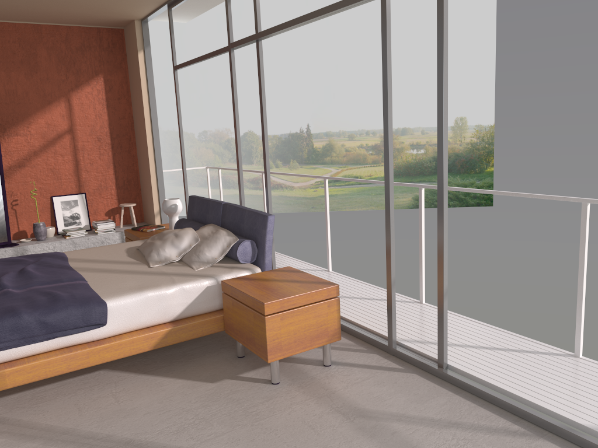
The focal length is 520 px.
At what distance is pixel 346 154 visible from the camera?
23814mm

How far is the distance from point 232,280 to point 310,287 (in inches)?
23.6

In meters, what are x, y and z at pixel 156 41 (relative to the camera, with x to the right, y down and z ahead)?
(-6.59, -8.45, 23.90)

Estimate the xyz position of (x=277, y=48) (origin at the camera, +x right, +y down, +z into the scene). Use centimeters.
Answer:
(-99, -790, 2330)

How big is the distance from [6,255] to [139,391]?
434cm

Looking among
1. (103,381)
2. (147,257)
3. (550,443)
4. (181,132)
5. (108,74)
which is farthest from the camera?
(108,74)

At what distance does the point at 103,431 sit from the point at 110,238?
15.7ft

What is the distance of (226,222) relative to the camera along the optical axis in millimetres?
4572

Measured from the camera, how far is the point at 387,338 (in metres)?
3.74

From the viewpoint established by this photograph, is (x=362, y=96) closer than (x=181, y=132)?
No

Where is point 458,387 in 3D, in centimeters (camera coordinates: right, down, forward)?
(96, 99, 312)

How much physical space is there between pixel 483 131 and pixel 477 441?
72.8 feet

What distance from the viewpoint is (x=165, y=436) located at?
277 centimetres

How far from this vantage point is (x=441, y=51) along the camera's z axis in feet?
9.55

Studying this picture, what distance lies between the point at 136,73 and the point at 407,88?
17582mm

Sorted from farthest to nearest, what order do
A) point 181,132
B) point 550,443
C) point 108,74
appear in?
point 108,74, point 181,132, point 550,443

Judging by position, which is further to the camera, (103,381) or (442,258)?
(103,381)

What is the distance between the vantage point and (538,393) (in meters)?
2.87

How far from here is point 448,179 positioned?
23.5 meters

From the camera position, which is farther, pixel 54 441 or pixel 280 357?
pixel 280 357

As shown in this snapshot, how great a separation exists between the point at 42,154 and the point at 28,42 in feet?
4.91

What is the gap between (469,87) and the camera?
22.6 metres

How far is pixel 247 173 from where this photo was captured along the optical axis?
80.5 ft
